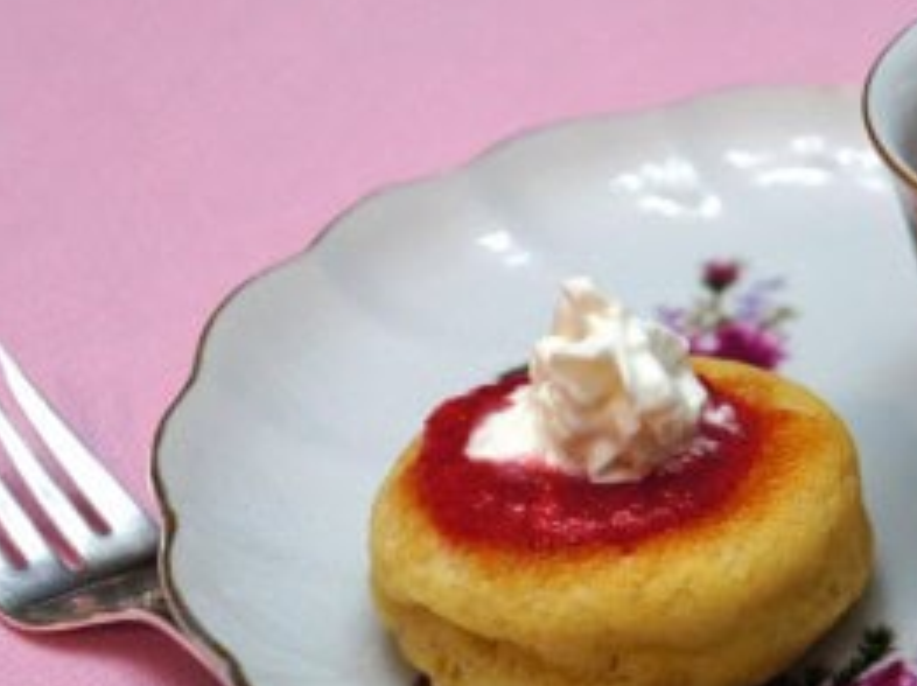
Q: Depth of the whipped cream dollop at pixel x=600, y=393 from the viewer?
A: 36.6 cm
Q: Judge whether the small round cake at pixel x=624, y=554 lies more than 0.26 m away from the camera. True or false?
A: true
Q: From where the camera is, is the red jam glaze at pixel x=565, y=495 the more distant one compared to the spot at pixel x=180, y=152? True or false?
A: false
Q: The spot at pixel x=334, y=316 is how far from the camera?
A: 44.2 cm
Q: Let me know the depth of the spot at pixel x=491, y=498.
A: 36.8 cm
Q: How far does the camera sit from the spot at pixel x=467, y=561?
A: 36.0 cm
